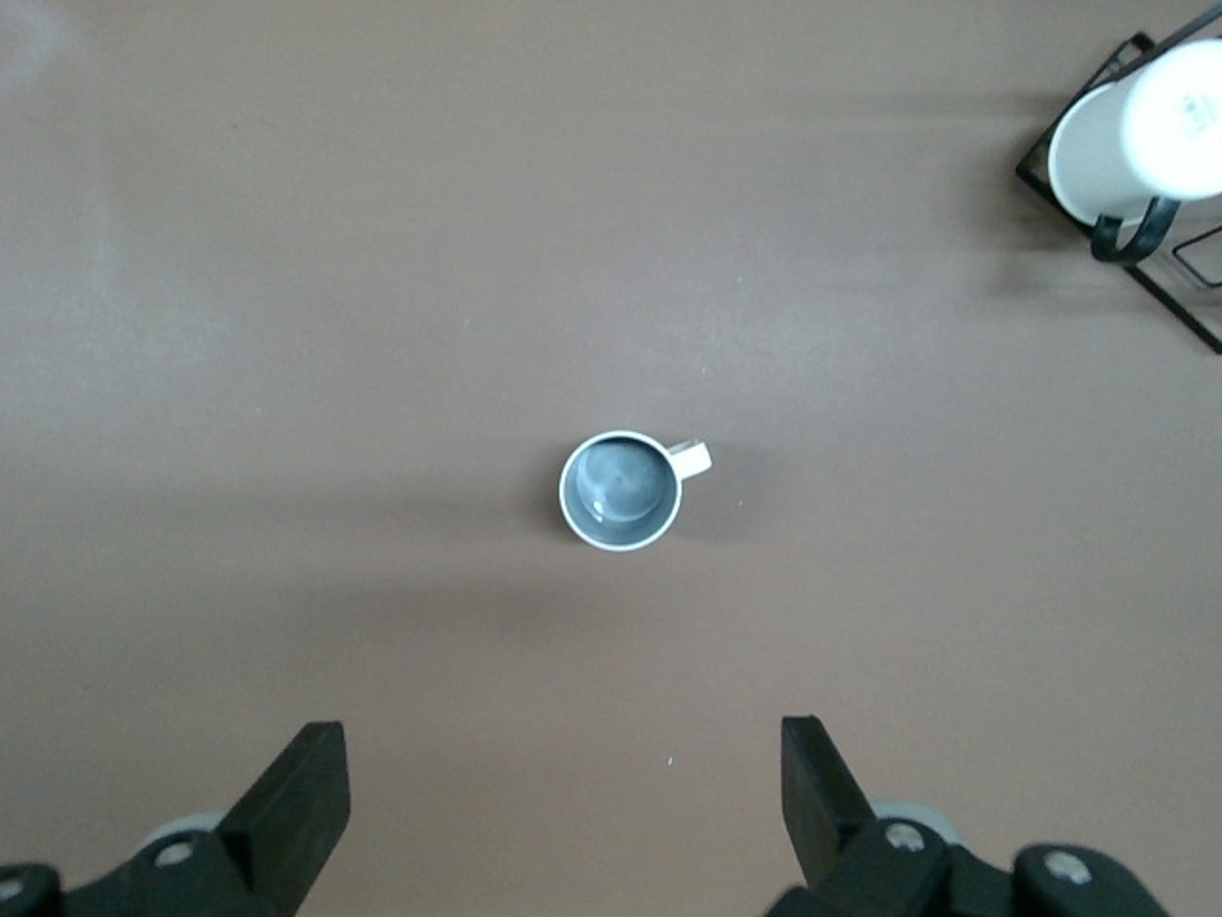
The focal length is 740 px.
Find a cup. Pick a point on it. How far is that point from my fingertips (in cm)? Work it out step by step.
Where the fingertips would meet: pixel (567, 730), depth: about 16.4 cm
Cup: pixel (621, 478), depth: about 57.3 cm
Forward = object depth - fingertip depth = 57.3 - 16.4 = 40.9 cm
Right of the fingertips: about 1.5 cm
Down from the fingertips: about -4.7 cm
Straight-line distance = sqrt(forward^2 + right^2 + down^2) = sqrt(40.9^2 + 1.5^2 + (-4.7)^2) = 41.2 cm
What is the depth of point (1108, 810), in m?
0.61
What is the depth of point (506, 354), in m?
0.59
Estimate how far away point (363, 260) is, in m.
0.59
